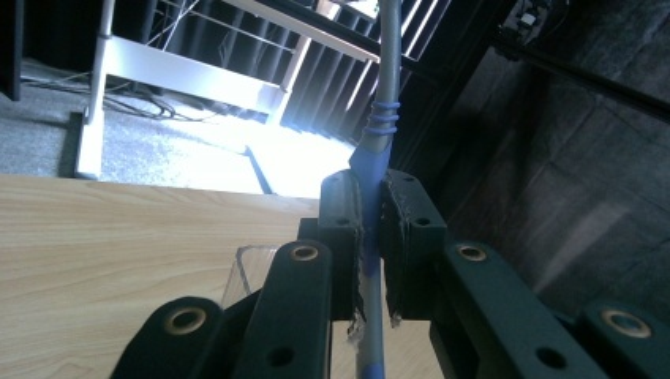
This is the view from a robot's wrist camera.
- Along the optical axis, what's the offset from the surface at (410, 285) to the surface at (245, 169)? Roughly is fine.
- 1.6 m.
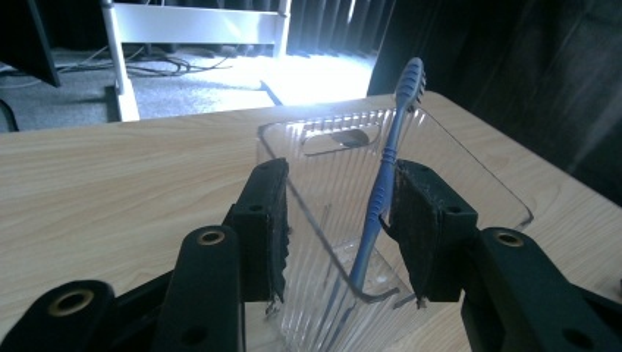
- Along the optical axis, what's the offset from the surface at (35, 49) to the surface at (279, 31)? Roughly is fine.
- 0.5 m.
